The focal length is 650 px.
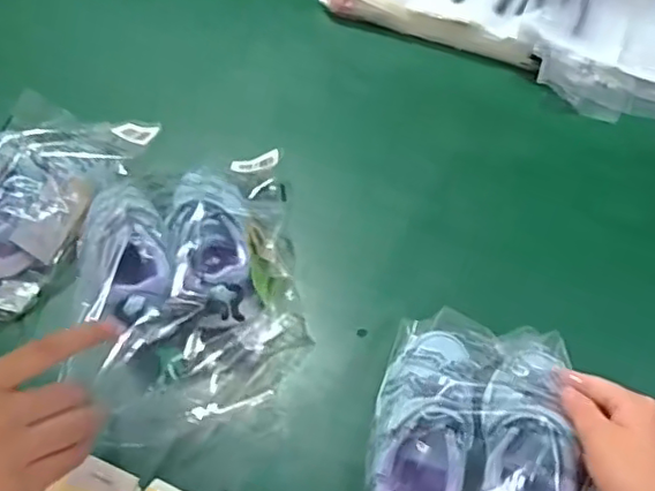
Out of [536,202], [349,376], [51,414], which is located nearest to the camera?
[51,414]

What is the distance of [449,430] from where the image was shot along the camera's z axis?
0.455 metres

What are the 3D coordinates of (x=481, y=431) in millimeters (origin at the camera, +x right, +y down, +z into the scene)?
(112, 136, 461)

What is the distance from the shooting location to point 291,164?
0.749 meters

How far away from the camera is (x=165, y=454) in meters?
0.512

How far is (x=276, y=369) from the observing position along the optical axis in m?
0.574

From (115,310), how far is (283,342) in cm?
14.5

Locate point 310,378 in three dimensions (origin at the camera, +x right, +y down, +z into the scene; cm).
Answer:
(-1.3, 11.7, 56.4)

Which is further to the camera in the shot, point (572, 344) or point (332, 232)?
point (332, 232)

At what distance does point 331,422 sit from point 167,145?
36.7 cm

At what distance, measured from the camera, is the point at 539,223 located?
71.2cm

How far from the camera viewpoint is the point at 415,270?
657 millimetres

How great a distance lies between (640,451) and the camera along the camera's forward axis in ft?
1.380

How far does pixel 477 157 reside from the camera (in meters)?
0.760

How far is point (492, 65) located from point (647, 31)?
189 mm

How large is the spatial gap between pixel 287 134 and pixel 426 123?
166 mm

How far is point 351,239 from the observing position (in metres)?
0.679

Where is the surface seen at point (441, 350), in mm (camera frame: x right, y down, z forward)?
(93, 86, 520)

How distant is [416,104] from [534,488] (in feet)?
1.687

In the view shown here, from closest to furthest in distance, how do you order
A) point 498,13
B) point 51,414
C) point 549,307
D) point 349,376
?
point 51,414
point 349,376
point 549,307
point 498,13

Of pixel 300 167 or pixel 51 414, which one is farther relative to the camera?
pixel 300 167

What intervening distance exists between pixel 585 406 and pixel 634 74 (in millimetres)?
495
